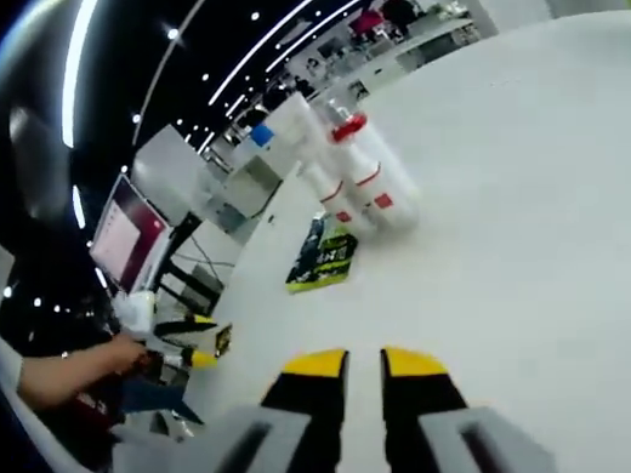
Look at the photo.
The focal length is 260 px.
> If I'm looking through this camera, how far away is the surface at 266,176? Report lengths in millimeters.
4016 mm
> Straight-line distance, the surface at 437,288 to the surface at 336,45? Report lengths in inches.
237.0 in
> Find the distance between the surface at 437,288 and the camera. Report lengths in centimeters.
19.4 cm
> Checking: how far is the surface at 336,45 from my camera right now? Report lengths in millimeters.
4453 mm
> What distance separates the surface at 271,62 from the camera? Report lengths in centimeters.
469.4 cm
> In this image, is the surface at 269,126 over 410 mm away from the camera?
No
